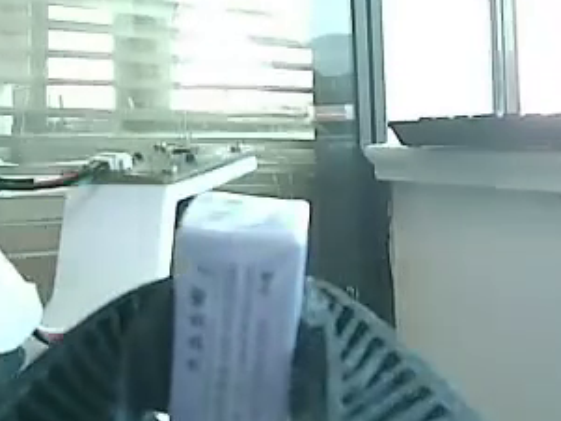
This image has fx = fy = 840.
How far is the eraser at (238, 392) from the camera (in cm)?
11.3
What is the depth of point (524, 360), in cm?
65.8
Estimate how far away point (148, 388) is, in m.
0.111
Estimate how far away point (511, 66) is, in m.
0.887
